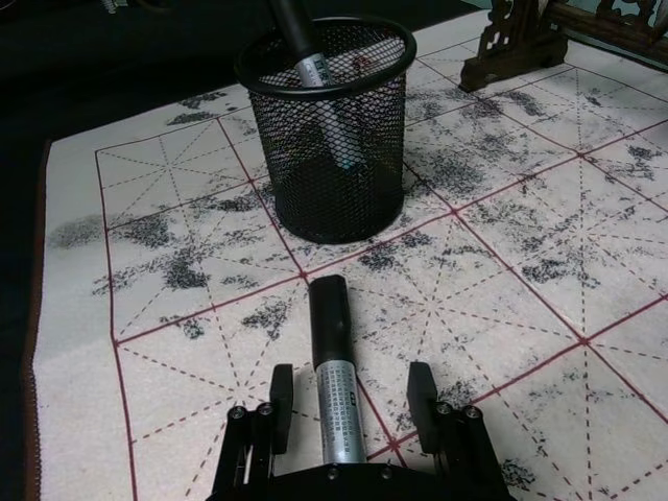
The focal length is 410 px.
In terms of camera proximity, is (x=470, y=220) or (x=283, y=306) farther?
(x=470, y=220)

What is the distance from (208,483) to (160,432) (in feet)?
0.106

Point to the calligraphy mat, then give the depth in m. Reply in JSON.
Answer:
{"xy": [543, 230], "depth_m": 0.234}

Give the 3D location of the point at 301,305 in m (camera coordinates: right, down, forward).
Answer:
(-0.016, 0.029, 0.215)

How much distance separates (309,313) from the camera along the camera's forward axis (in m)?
0.211

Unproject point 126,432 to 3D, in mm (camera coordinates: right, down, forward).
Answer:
(-89, 79, 177)

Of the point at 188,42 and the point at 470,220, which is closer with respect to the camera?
the point at 470,220

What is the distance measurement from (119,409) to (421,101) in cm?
30.5

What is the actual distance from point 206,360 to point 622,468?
178mm

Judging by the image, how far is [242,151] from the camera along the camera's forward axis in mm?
317

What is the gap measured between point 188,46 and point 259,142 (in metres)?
0.241

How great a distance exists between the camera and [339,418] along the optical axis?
16.0cm

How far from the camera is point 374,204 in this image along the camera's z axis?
0.758ft

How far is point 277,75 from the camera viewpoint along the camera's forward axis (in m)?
0.229

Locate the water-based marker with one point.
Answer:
[332,334]

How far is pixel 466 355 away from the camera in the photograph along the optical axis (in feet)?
0.619

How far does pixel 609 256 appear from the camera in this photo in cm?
21.7

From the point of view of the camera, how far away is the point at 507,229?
0.237m

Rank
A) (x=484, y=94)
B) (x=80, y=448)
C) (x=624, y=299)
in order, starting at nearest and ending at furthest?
1. (x=80, y=448)
2. (x=624, y=299)
3. (x=484, y=94)

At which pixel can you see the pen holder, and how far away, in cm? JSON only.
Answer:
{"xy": [346, 177], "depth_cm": 21.2}
